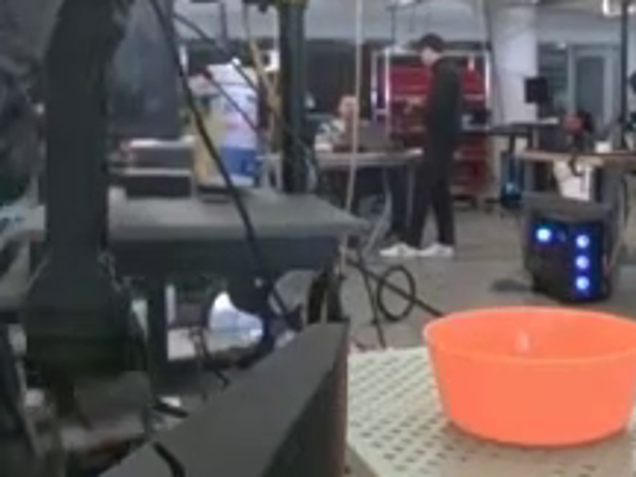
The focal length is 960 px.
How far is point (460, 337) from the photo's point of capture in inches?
20.40

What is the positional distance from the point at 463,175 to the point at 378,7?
43.13 inches

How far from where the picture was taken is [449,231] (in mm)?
5187

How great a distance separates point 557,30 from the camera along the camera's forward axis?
5.125m

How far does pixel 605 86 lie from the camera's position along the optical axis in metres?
5.176

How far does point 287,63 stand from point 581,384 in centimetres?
149.5

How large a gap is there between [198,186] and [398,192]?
371.8 cm

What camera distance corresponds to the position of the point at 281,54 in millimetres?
1859

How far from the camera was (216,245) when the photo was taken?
135.5 cm

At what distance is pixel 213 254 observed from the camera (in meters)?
1.356

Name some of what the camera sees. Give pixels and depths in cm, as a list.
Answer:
- person [434,133]: 511.7 cm

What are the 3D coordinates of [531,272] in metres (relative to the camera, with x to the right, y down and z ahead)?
(1.151, 0.181, 5.035)

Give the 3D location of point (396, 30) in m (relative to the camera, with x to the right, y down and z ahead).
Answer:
(0.432, -1.121, 5.103)

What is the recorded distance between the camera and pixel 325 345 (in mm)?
100

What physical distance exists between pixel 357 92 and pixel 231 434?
5.146 metres
